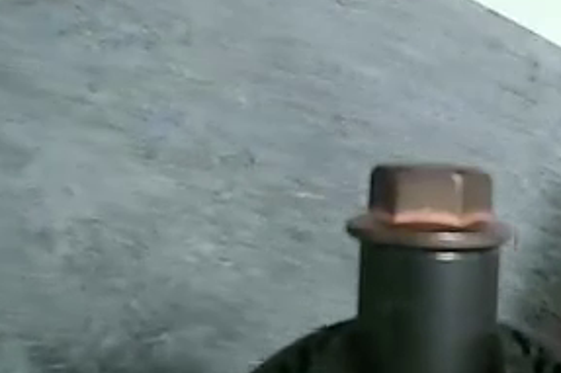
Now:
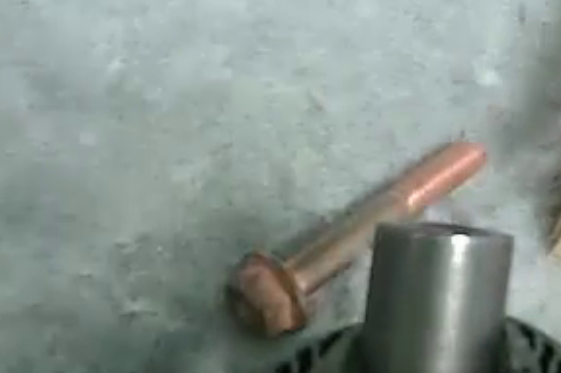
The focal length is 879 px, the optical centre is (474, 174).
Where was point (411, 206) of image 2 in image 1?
out of view
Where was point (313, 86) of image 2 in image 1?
hidden
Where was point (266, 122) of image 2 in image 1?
out of view
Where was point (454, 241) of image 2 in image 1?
moved
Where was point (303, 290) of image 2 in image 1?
out of view
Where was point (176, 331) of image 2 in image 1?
out of view
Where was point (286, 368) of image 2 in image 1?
on the gripper
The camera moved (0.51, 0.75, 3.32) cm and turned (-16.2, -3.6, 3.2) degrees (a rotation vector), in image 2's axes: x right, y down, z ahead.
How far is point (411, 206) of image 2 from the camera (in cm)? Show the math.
In image 1: out of view, so can't triangulate
Estimated depth: about 20.8 cm
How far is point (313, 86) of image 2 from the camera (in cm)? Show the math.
In image 1: hidden, so can't triangulate
Estimated depth: about 23.0 cm
